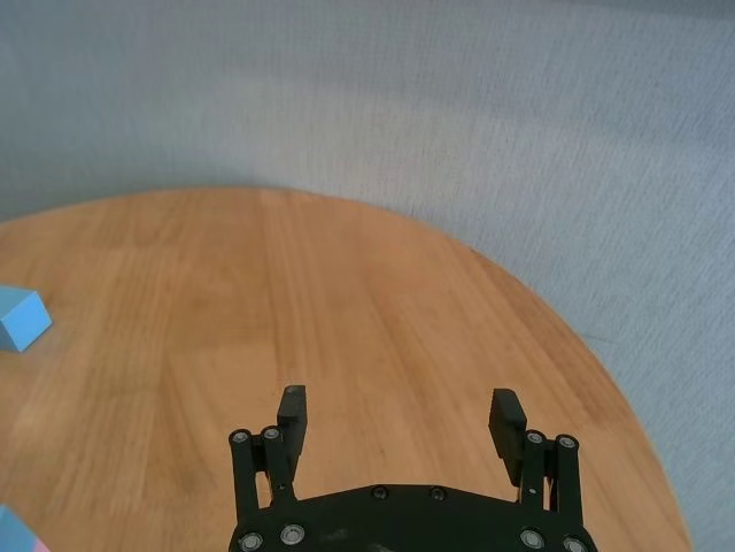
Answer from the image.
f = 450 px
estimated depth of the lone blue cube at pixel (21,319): 29.8 cm
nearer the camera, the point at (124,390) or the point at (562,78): the point at (124,390)
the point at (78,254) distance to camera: 39.3 cm
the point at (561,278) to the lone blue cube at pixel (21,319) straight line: 48.1 cm
